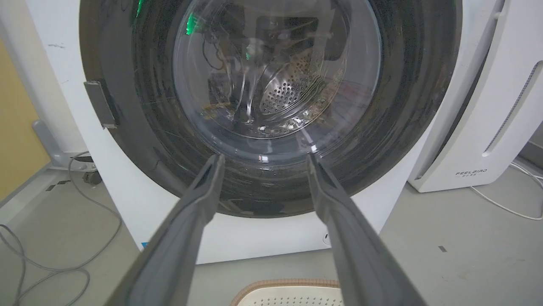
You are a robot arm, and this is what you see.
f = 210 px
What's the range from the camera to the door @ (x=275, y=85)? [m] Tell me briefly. It's roughly 0.353 m from the lens.
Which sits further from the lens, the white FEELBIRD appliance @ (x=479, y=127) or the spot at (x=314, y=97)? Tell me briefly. The white FEELBIRD appliance @ (x=479, y=127) is deeper.
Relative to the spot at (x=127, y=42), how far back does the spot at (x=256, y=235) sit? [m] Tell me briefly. It's 0.252 m deeper.
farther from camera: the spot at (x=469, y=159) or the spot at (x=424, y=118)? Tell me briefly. The spot at (x=469, y=159) is the more distant one.
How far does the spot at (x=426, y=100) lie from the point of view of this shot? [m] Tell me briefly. Around 0.303 m.
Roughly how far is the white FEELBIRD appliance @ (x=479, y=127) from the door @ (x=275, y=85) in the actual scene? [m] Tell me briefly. Somewhere around 0.694 m.
